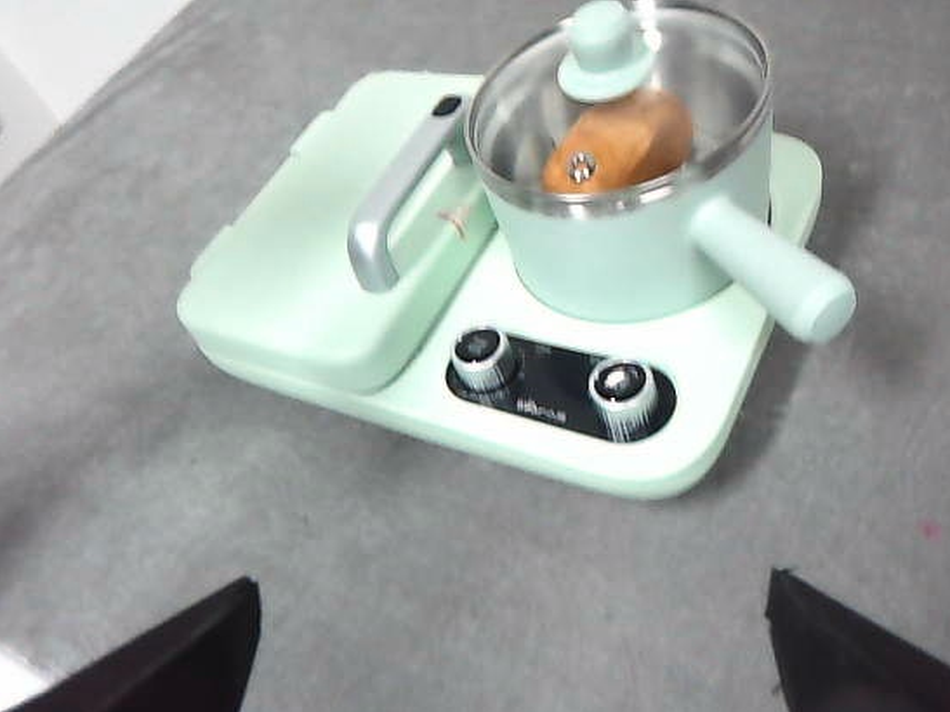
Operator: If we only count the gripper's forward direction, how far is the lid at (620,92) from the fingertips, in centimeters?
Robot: 30.6
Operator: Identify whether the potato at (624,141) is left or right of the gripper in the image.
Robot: right
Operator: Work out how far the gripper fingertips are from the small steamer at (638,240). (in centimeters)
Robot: 28.7
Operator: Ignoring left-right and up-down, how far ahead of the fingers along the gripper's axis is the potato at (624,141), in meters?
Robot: 0.311
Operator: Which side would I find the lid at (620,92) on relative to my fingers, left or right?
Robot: right
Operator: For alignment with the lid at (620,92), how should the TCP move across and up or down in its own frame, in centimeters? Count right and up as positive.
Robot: (5.3, 7.9)
